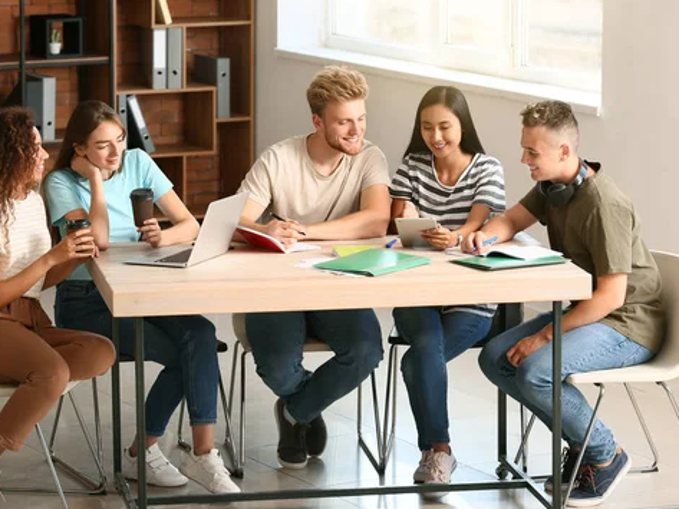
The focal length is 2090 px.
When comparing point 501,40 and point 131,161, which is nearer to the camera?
point 131,161

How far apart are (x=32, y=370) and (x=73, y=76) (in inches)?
254

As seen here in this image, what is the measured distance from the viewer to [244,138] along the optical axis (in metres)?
12.0

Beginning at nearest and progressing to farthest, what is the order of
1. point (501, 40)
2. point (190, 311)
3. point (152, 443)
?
1. point (190, 311)
2. point (152, 443)
3. point (501, 40)

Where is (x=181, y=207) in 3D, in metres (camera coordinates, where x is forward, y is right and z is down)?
(6.27, -0.47, -0.14)

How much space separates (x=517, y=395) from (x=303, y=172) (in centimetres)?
111

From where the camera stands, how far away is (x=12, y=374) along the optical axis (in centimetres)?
535

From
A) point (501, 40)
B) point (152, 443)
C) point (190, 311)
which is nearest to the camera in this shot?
point (190, 311)

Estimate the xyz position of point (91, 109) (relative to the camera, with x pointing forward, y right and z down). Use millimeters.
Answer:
(5891, -700, -409)

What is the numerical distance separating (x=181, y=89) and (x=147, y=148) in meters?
0.50

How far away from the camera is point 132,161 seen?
6.22m

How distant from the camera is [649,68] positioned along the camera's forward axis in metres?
8.13

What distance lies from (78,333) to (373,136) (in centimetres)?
498

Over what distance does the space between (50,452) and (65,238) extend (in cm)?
120

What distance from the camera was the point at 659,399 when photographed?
23.7ft

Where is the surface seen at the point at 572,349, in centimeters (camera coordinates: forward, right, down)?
(553, 61, 25)

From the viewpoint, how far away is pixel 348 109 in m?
6.15

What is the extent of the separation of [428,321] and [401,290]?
715 mm

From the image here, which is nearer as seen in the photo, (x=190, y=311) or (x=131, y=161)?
(x=190, y=311)

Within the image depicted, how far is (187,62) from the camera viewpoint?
1198cm

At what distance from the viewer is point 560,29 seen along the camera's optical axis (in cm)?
918

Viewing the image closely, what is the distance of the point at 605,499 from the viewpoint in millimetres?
5795
